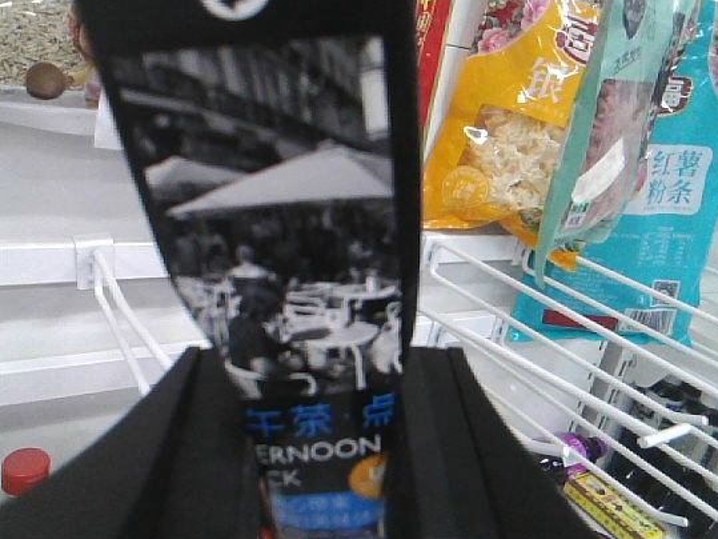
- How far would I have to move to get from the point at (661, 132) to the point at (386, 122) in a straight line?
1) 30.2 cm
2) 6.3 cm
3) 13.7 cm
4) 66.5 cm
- 4
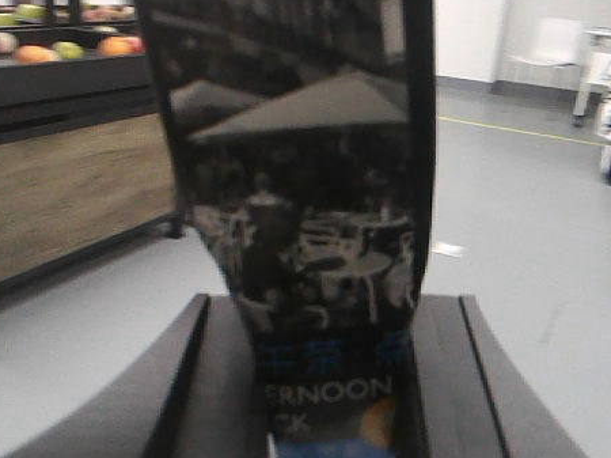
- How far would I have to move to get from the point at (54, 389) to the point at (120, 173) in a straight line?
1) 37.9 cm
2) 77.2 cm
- 2
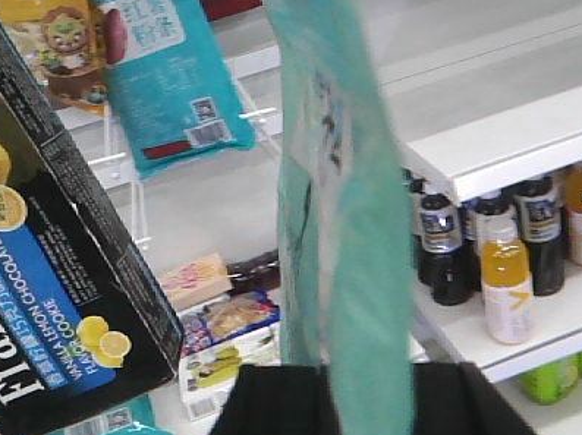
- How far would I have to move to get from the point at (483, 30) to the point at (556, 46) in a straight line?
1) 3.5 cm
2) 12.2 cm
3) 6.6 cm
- 2
